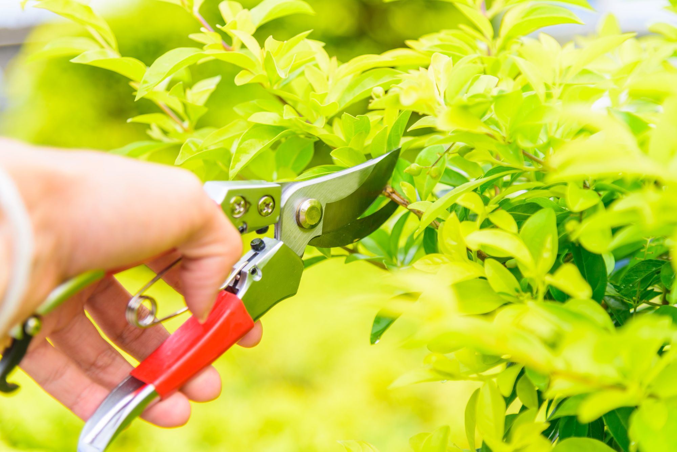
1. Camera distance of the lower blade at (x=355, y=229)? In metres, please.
0.393m
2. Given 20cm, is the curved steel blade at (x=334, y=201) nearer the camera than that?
nope
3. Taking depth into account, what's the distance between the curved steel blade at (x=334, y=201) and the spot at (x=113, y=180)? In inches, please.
5.2in
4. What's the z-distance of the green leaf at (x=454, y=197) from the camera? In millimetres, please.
305mm
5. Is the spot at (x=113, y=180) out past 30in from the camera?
nope
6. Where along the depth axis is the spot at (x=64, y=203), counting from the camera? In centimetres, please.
26.6cm
